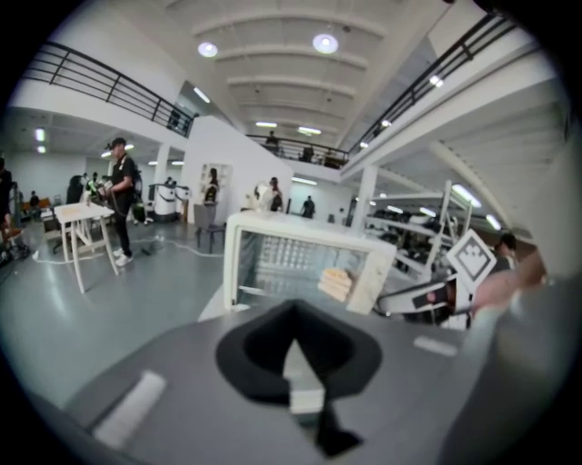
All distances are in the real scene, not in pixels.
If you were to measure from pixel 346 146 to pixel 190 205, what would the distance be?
817.6 centimetres

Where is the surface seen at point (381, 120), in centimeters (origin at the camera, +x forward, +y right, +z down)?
(231.0, 211.0, -265.5)

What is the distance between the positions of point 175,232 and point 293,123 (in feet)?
24.180

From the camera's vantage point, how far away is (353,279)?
355 mm

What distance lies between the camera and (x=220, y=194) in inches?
140.23

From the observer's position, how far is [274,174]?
3600mm

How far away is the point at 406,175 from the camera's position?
294.9cm

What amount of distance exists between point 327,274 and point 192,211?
453.1 centimetres

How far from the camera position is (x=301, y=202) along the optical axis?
604.6 centimetres

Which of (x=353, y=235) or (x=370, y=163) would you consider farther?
(x=370, y=163)

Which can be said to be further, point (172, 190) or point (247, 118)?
point (247, 118)

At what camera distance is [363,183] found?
9.061 feet

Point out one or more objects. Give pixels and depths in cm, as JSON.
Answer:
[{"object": "oven", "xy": [300, 264], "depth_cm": 56.2}]

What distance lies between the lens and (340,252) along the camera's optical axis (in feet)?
1.514

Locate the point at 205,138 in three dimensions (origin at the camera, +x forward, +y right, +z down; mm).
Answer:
(3325, -2652, -2940)

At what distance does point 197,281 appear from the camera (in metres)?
1.397

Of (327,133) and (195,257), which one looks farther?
(327,133)

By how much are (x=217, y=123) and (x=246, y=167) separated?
1891 mm
